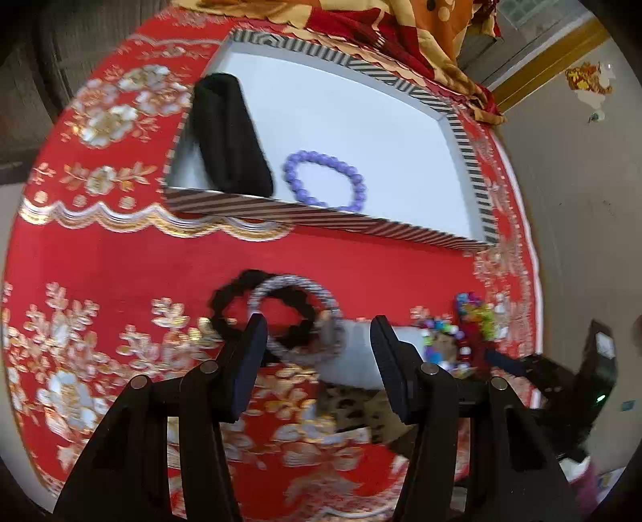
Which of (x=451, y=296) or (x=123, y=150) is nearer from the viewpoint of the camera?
(x=123, y=150)

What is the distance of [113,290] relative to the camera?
126 millimetres

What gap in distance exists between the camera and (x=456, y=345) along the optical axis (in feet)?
0.663

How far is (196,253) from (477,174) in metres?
0.334

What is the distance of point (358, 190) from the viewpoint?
0.678ft

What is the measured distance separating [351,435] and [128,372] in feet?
0.568

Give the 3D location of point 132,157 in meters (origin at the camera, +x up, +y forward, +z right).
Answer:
(0.086, 0.146, -0.151)

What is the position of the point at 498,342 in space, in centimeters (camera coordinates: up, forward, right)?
(-10.8, 25.7, 24.5)

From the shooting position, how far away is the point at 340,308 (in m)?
0.184

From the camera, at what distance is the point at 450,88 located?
0.381 m

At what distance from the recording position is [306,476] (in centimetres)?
14.1

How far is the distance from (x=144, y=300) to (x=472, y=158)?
15.47 inches

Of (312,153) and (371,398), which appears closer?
(371,398)

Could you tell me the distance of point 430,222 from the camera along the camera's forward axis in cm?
24.2

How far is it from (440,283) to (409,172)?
12.6 cm

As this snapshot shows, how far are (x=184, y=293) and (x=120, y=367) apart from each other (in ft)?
0.243

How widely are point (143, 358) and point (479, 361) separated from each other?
30.3 cm

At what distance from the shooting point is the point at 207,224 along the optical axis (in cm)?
16.1

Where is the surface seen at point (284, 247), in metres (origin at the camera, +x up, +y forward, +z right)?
(0.011, 0.179, -0.024)

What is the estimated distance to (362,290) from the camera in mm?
195

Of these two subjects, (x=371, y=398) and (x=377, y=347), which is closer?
(x=377, y=347)

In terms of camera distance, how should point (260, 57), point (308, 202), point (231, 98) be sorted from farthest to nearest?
1. point (260, 57)
2. point (308, 202)
3. point (231, 98)

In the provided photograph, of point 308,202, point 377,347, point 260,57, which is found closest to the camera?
point 377,347
